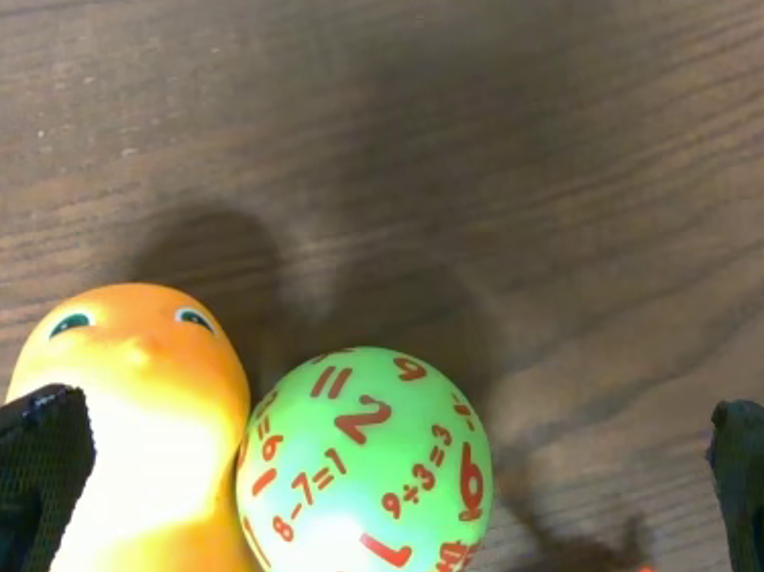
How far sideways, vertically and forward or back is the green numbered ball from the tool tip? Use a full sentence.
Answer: My fingers reach the green numbered ball once I move 7 mm left, 44 mm down and 34 mm forward.
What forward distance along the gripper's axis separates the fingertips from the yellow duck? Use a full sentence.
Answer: In the pointing direction, the distance still to close between the jaws and the yellow duck is 56 mm.
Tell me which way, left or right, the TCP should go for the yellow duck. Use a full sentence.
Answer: Relative to the gripper, the yellow duck is on the left.
